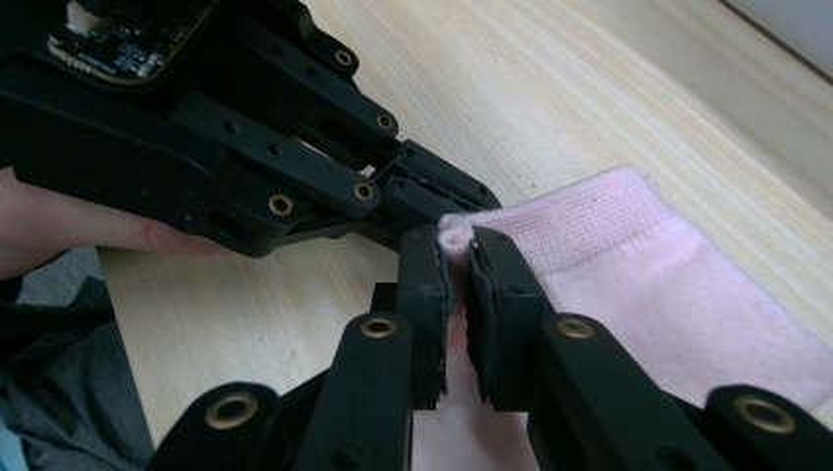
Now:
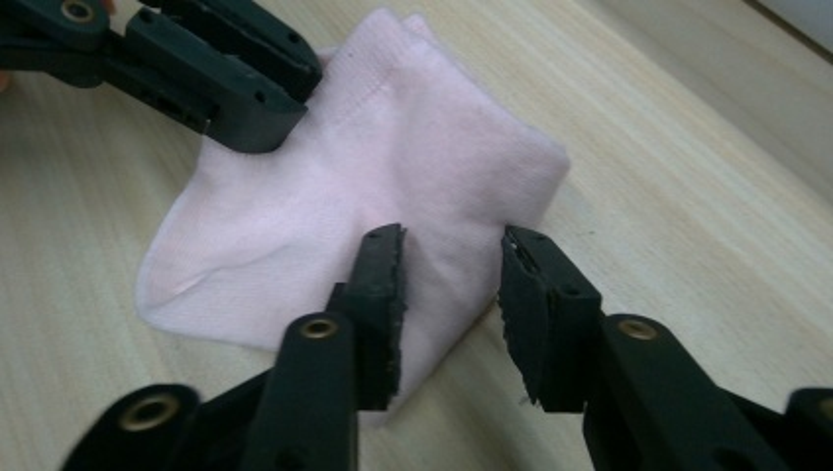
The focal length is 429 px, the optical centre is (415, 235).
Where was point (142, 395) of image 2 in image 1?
on the gripper
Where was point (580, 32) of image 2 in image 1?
[731, 170]
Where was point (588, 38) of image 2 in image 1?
[739, 177]
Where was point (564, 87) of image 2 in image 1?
[718, 229]
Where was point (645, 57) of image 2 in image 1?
[802, 201]
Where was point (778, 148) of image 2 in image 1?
out of view
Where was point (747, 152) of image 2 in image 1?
out of view
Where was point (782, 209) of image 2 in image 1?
out of view
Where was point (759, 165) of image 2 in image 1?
out of view
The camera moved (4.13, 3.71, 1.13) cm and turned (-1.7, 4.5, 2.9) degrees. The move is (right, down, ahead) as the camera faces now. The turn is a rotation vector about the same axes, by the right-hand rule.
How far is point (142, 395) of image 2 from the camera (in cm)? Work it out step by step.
Match in image 1: it moves with the camera, so can't triangulate
Depth by eye ≈ 5.2 cm
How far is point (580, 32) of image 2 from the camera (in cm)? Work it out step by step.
Match in image 1: (731, 170)
Lens distortion: small
Without the rotation = (731, 170) rotated by (1.7, -4.5, -2.9) degrees = (680, 146)
Parallax in y = 146 − 32 = 114 px
Pixels from centre = 146 − 235 = -89 px
Depth = (focal length × move down − pixels from centre × move ahead) / parallax = (429 × 3.71 − (-89) × 1.13) / 114 = (1591.59 − (-100.57)) / 114 = 1692.16 / 114 = 14.8 cm
